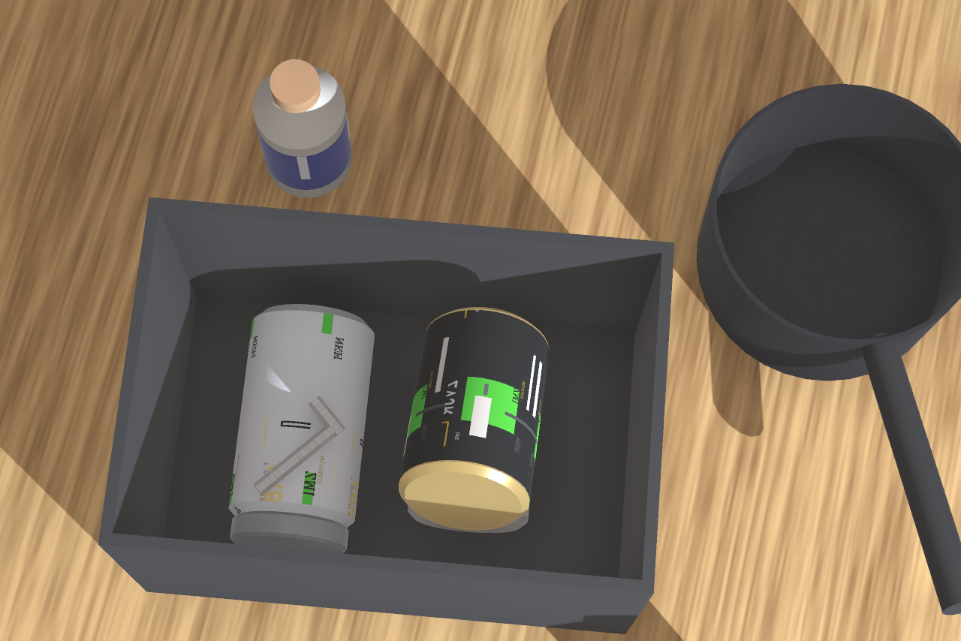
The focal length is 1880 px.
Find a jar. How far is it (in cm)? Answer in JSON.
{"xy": [284, 421], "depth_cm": 112.7}
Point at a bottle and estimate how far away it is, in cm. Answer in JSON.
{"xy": [303, 129], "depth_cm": 116.1}
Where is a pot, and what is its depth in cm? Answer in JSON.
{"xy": [845, 263], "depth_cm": 124.1}
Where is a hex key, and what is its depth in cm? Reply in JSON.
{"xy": [305, 448], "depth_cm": 111.6}
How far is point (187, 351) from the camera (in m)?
1.209
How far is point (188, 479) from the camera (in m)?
1.193
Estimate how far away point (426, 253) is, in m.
1.102
